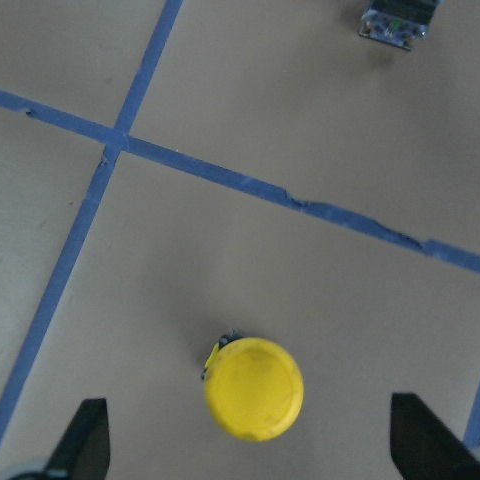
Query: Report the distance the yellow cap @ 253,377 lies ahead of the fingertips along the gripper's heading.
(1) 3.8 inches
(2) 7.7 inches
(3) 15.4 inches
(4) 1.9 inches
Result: 4
